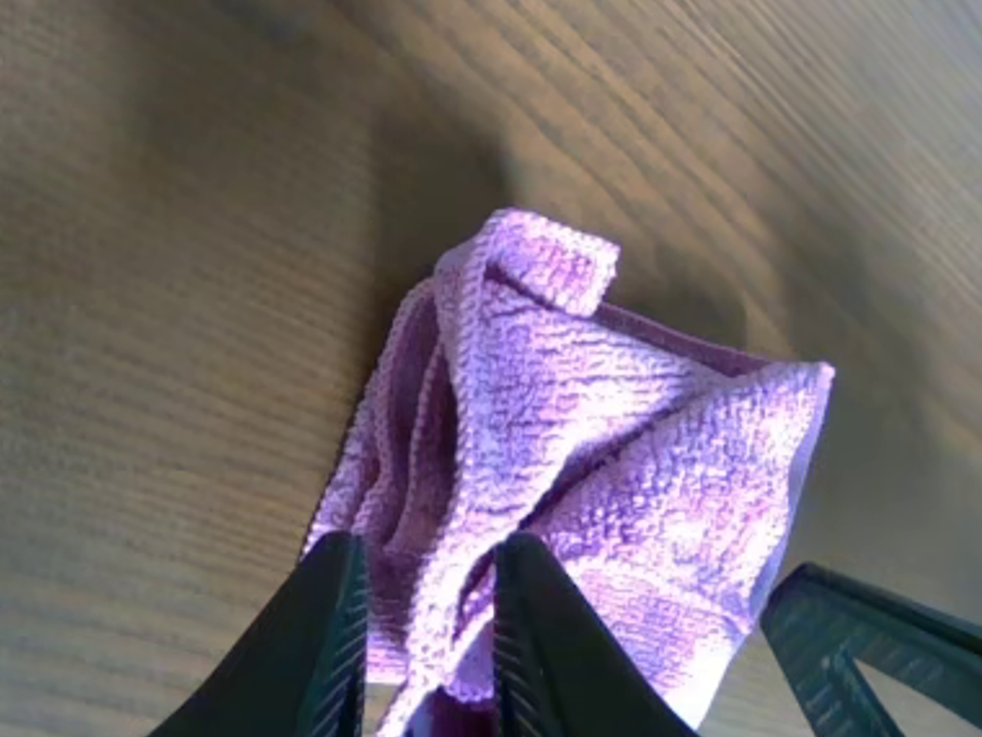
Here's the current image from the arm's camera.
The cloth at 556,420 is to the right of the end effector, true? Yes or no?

Yes.

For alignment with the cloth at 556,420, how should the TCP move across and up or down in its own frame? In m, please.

Right by 0.028 m, down by 0.031 m.

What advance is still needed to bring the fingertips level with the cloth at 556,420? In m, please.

About 0.072 m.

